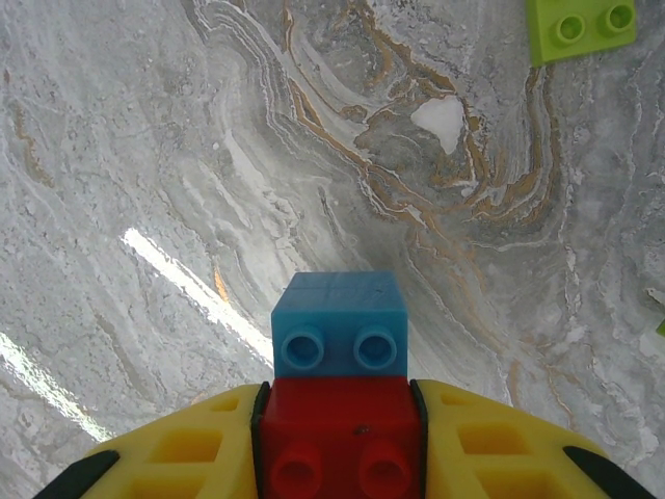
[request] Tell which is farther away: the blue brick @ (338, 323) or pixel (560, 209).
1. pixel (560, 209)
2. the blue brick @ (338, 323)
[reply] 1.
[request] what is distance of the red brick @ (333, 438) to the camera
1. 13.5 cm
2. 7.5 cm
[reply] 2.
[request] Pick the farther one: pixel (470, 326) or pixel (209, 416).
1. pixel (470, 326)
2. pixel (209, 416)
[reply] 1.
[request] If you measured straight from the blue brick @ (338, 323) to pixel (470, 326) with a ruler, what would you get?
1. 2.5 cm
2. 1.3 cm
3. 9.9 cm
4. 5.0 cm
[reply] 3.
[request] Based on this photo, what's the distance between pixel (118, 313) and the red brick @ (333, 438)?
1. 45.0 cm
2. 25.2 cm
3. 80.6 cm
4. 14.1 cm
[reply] 4.
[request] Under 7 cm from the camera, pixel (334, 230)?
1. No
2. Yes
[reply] 1.
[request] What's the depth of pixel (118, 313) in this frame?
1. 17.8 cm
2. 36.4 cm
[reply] 1.
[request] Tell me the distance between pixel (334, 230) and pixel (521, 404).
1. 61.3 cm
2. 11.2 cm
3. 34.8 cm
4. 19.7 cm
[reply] 2.
